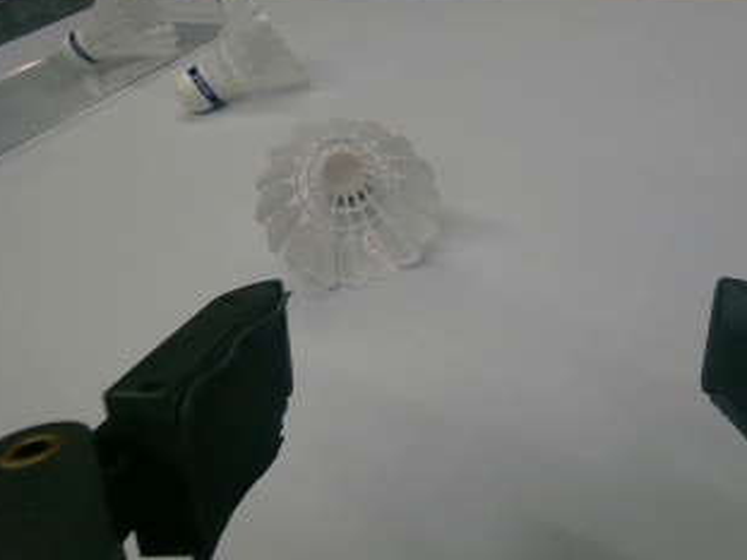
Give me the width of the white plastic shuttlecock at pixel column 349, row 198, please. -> 6.1 cm
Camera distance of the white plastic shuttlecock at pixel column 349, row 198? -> 19.2 cm
